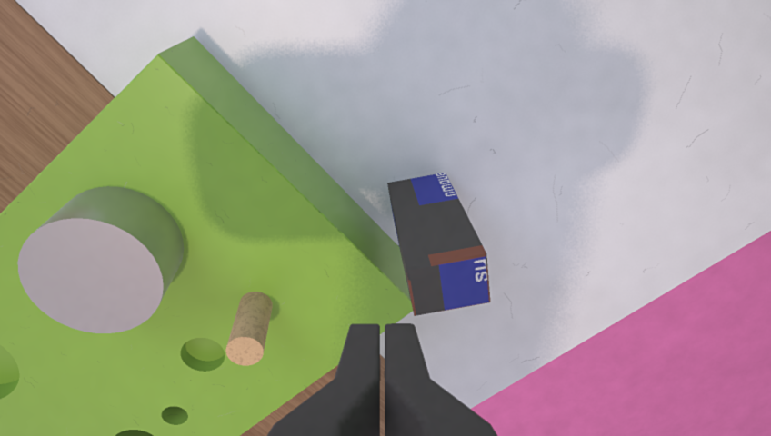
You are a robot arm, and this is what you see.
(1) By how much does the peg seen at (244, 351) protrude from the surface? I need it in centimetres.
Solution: ~3.1 centimeters
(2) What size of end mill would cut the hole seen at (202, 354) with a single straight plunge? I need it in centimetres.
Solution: ~2.0 centimeters
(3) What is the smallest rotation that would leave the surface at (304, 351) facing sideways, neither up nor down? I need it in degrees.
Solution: ~90 degrees
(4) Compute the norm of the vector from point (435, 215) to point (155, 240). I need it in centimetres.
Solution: ~11.3 centimeters
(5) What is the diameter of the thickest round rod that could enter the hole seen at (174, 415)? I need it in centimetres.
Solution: ~1.3 centimeters
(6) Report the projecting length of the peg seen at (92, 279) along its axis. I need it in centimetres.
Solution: ~2.8 centimeters
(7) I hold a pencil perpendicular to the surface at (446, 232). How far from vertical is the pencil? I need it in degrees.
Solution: ~90 degrees
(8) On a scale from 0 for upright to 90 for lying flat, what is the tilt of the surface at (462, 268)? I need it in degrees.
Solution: ~90 degrees
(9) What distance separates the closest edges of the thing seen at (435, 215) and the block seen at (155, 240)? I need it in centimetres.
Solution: ~0.8 centimeters
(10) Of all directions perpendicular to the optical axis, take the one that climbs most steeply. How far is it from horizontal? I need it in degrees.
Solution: ~27 degrees
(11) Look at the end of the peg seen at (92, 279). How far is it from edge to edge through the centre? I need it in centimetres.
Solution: ~5.0 centimeters
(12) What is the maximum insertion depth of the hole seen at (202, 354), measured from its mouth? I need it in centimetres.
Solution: ~0.7 centimeters
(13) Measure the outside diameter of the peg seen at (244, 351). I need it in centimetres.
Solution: ~1.5 centimeters
